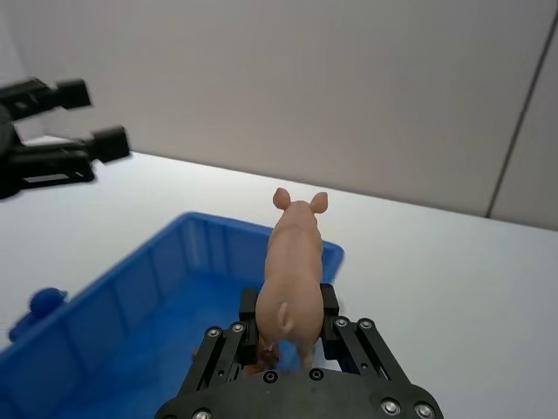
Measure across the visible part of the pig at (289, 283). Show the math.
Real span ≈ 2.4 cm
Edges: (265, 280), (320, 289)
Span in pixels = sqrt((320 - 265)^2 + (289 - 280)^2) = 56 px
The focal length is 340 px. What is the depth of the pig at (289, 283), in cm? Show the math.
Depth = focal length * real span / span in pixels = 340 * 2.4 / 56 = 14.6 cm
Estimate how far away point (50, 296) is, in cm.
30.7
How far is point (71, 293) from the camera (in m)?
0.373
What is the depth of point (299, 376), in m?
0.104
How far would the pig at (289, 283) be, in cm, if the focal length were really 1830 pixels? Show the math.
Depth = focal length * real span / span in pixels = 1830 * 2.4 / 56 = 78.4 cm
